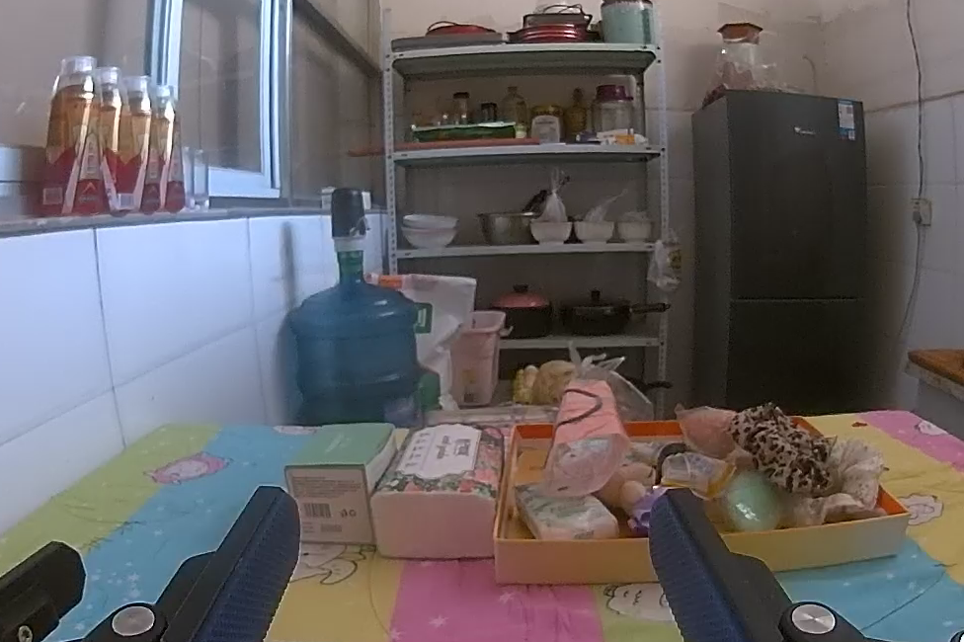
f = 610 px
Q: Edge to edge, how wide is the pink pouch at [588, 437] in cm? Use a full sentence.
A: For the pink pouch at [588, 437], the width is 5.4 cm.
